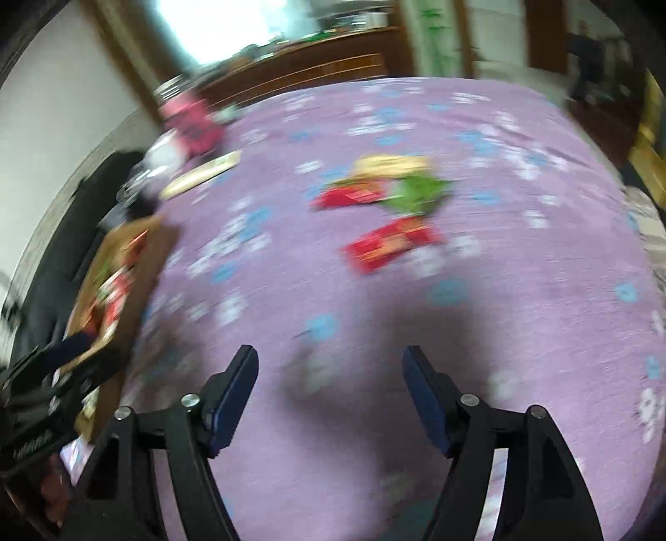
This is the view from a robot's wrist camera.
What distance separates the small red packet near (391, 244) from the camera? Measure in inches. 7.0
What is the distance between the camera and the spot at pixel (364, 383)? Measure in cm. 14.8
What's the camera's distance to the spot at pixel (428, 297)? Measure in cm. 16.4
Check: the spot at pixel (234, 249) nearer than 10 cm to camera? no
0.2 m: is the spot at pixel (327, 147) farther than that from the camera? yes
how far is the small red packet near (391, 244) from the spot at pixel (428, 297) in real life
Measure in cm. 4.5
